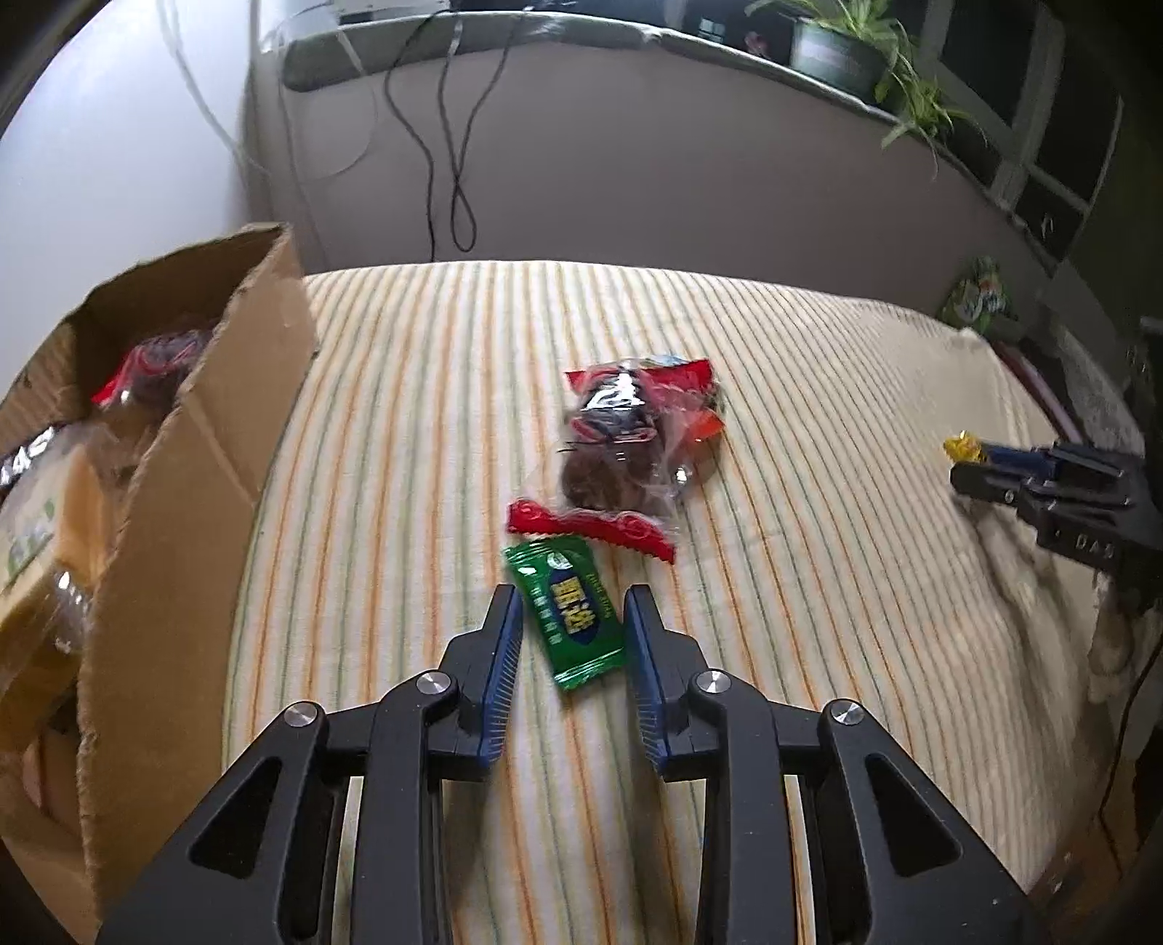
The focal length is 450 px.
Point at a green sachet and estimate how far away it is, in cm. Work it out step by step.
Location: (554, 572)
Edges: (536, 619), (605, 591)
Size in the image = sqrt((605 - 536)^2 + (619 - 591)^2) = 74 px
True size: about 2.1 cm
Depth = focal length * true size / size in the image = 450 * 2.1 / 74 = 12.8 cm
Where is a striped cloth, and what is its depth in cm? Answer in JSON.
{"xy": [834, 569], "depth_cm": 14.5}
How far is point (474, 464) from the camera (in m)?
0.153
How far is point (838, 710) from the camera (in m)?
0.063
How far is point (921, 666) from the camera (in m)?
0.122
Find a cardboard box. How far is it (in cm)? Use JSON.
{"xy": [195, 546], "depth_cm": 8.7}
